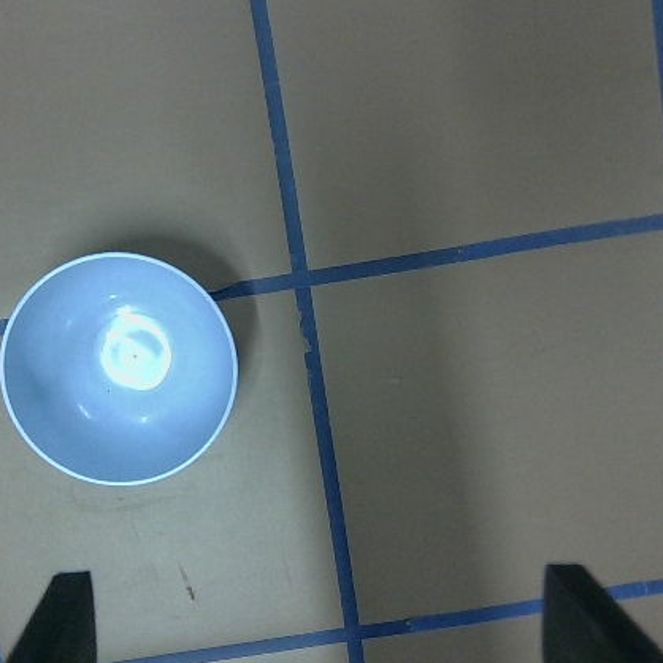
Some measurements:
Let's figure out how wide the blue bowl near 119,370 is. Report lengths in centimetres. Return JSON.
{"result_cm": 14}
